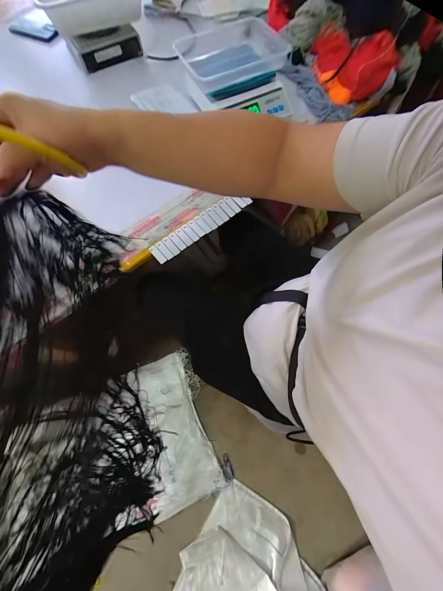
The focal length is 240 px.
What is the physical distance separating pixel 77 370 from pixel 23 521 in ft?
2.21

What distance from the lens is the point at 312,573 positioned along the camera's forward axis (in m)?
0.76

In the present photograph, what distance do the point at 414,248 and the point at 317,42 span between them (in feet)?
2.59

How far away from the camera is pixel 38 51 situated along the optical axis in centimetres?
80.5

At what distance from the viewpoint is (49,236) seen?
302 millimetres

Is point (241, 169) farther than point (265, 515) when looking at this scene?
No

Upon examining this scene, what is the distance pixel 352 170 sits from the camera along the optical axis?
0.812 feet

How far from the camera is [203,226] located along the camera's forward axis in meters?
0.52

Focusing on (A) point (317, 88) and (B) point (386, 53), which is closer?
(B) point (386, 53)

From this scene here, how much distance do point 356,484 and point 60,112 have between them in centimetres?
41.6

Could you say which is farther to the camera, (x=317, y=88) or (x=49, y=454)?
(x=317, y=88)

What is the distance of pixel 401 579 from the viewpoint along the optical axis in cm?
14.6

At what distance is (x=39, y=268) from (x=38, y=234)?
4.1 cm

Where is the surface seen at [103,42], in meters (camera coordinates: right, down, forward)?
(-0.327, -0.700, 0.664)

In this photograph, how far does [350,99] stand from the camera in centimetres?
63.2

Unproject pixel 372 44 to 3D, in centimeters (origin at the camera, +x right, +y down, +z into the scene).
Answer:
(37.0, -61.6, 58.9)

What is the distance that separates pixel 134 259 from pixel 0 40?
99.5 centimetres

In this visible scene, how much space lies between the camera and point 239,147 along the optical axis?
295 mm

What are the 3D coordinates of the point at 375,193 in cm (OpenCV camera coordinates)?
(16.1, -10.6, 25.1)

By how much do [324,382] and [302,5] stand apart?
0.97 meters

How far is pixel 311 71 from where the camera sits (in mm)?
675

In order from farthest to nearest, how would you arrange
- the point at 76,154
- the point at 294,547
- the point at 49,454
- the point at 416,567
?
1. the point at 294,547
2. the point at 49,454
3. the point at 76,154
4. the point at 416,567

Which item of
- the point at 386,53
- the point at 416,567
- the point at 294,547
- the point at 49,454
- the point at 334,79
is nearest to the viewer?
the point at 416,567
